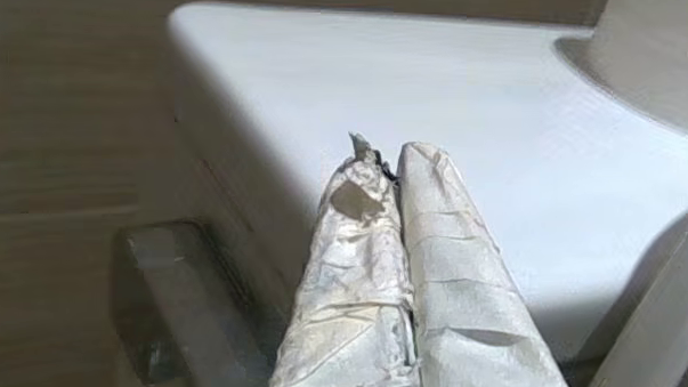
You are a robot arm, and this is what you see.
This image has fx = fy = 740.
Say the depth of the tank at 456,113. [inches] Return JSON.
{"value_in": 9}
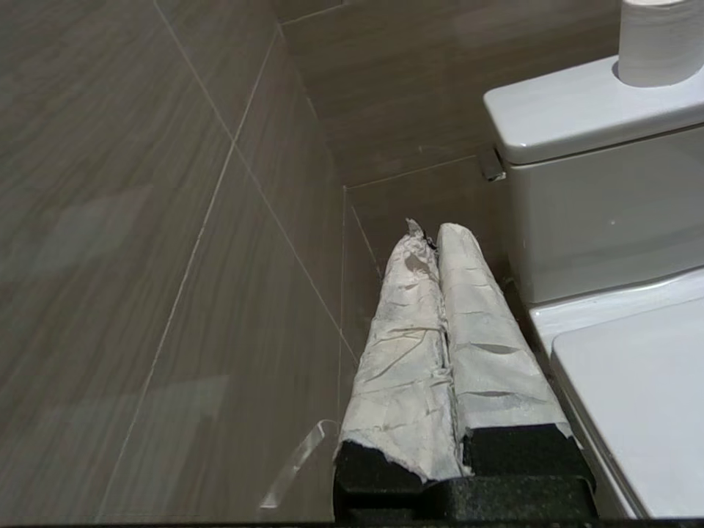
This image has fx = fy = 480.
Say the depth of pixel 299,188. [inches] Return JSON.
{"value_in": 25}
